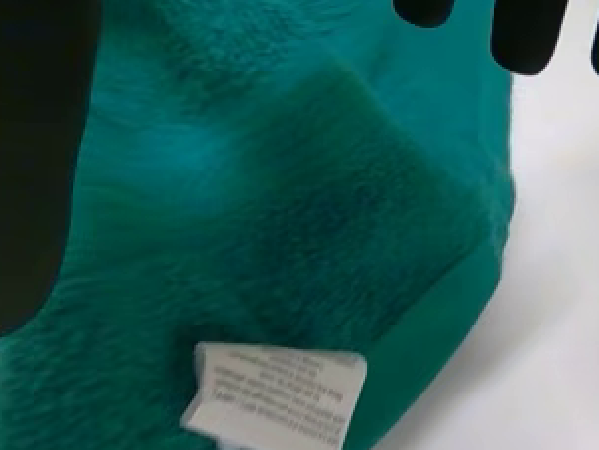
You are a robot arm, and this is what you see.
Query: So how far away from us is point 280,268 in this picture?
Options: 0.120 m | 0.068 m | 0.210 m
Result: 0.210 m
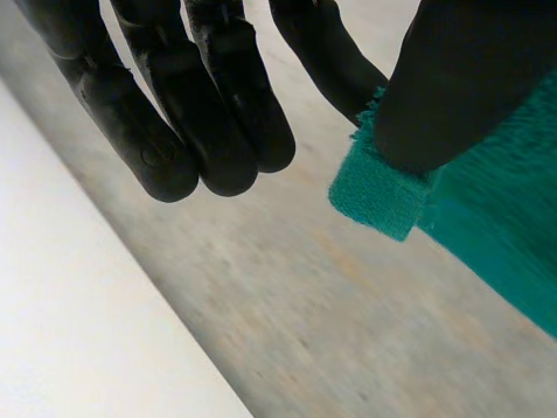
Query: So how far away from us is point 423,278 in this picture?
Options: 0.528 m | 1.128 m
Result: 0.528 m
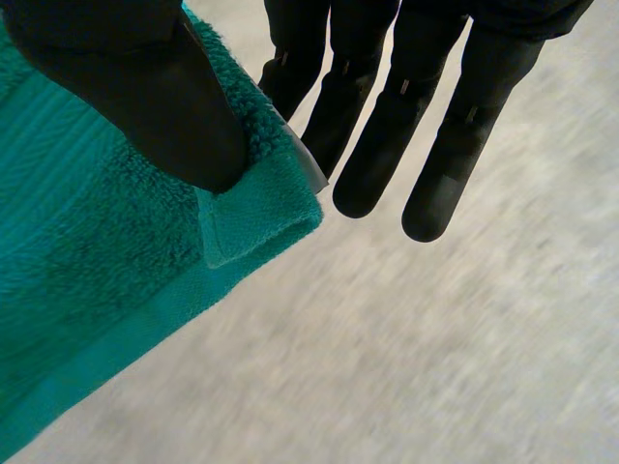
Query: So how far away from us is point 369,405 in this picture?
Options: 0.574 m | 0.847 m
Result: 0.574 m
